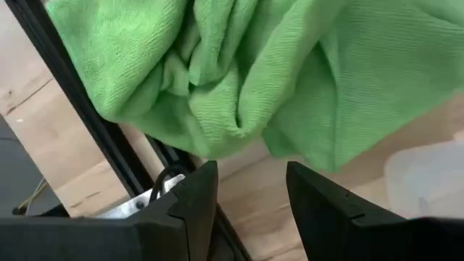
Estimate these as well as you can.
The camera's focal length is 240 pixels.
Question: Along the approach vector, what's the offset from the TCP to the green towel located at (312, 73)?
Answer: Around 8.5 cm forward.

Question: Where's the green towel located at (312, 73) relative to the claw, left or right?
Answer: Right!

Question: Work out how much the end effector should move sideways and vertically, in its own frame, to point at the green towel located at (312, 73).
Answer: Shift 4.9 cm right and 3.7 cm up.

